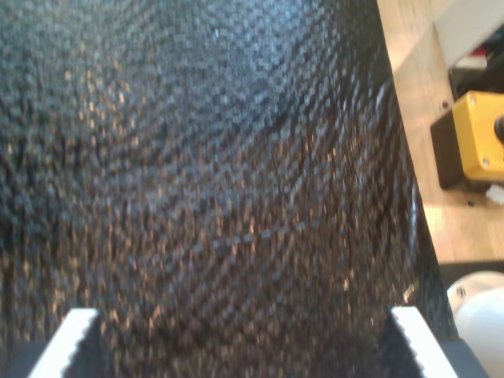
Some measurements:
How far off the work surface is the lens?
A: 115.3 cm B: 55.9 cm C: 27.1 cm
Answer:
C
